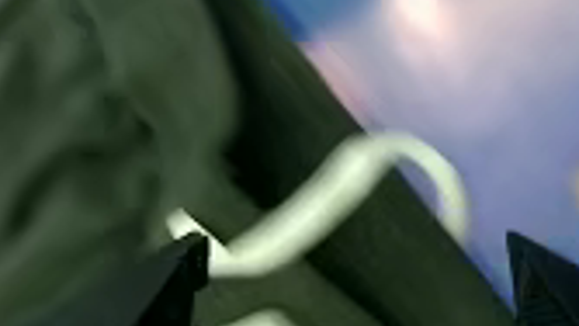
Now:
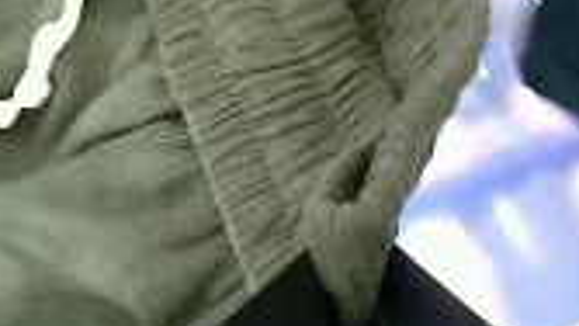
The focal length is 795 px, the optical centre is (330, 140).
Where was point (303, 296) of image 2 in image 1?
on the gripper
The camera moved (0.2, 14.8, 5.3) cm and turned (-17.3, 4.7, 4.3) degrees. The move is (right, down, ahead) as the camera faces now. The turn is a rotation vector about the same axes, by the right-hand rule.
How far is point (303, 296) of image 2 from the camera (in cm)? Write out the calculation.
Match in image 1: it moves with the camera, so can't triangulate
Depth ≈ 12.9 cm
